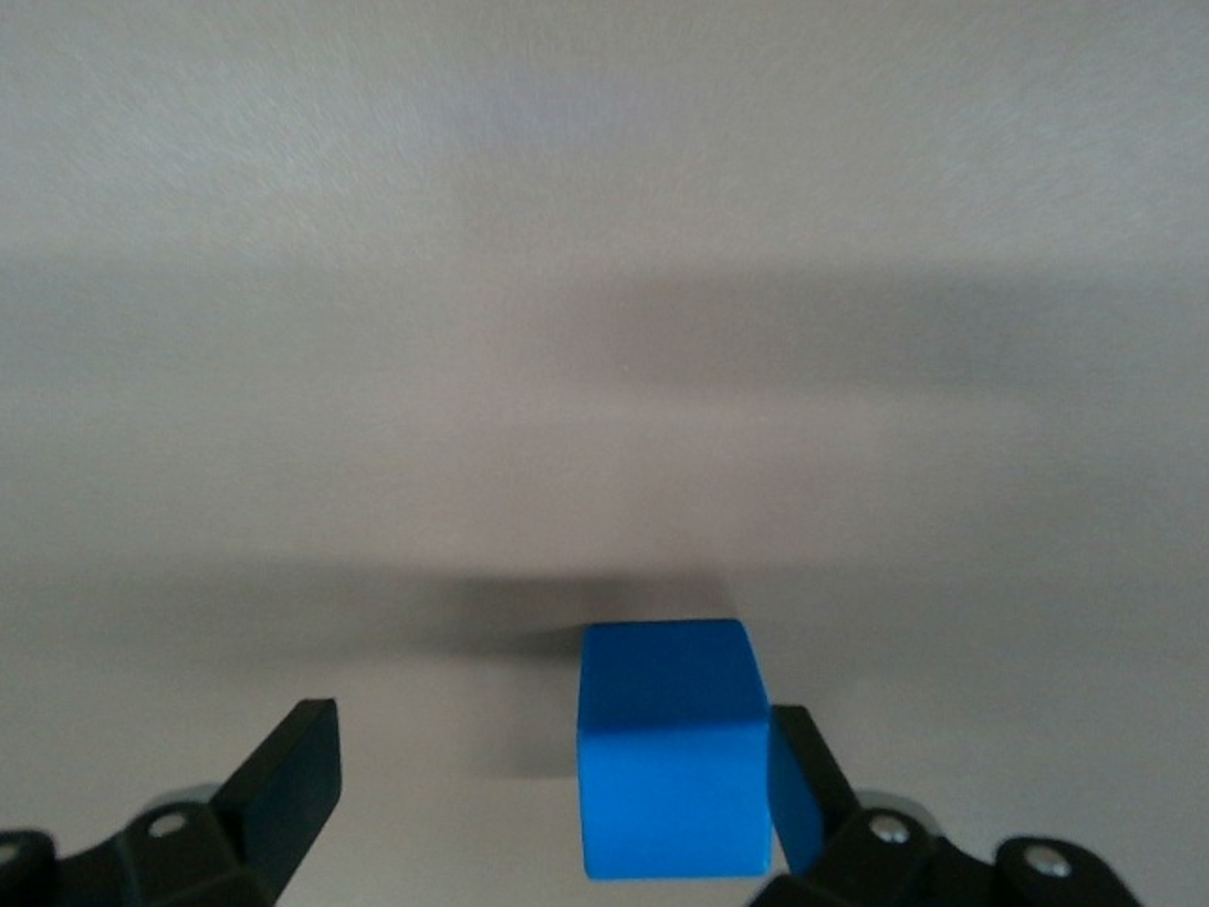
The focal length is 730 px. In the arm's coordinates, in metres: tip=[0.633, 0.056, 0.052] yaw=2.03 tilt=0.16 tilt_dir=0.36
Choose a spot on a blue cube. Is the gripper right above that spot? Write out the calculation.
Blue cube: at (671, 749)
Spot straight below the gripper: (573, 605)
Gap right in the picture ≈ 0.026 m
Gap up in the picture ≈ -0.014 m
Picture right, in the arm's axes = (cos(yaw), sin(yaw)) = (cos(2.03), sin(2.03)) = (-0.443, 0.896)
Picture up, in the arm's axes = (-sin(yaw), cos(yaw)) = (-0.896, -0.443)
Move = gap right × picture right + gap up × picture up = 0.026 × (-0.443, 0.896) + (-0.014) × (-0.896, -0.443) = (0.001, 0.029) m
New position = tip + move = (0.633, 0.056) + (0.001, 0.029) = (0.634, 0.085) m
Length of the move = √(0.001² + 0.029²) = 0.029 m
Lined up (within 0.02 m)? 0.029 ≥ 0.02, so no
